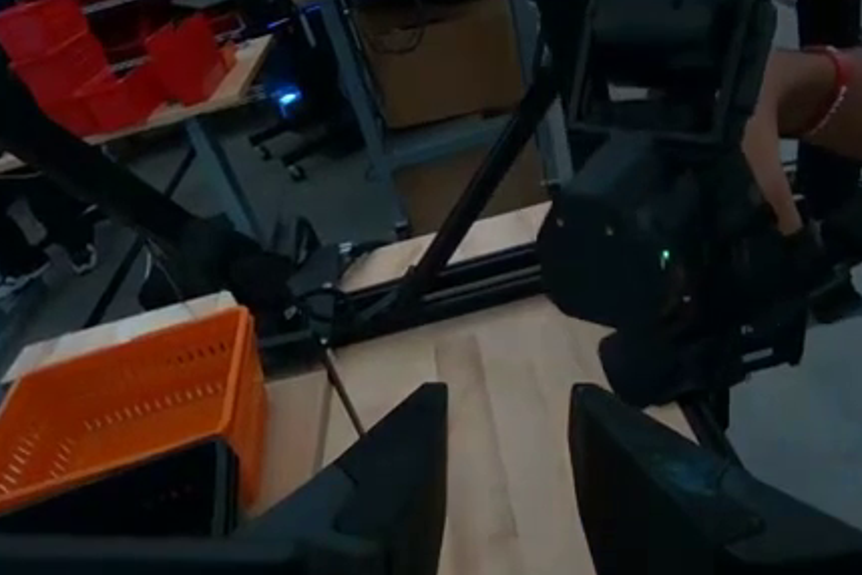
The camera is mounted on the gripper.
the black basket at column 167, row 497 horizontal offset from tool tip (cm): 16 to the left
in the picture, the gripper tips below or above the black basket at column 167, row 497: above
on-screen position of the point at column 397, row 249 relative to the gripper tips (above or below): above
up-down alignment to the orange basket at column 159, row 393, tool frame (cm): 14 down
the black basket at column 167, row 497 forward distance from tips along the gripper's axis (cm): 17
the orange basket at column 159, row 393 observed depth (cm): 42
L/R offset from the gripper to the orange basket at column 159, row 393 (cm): 21 to the left
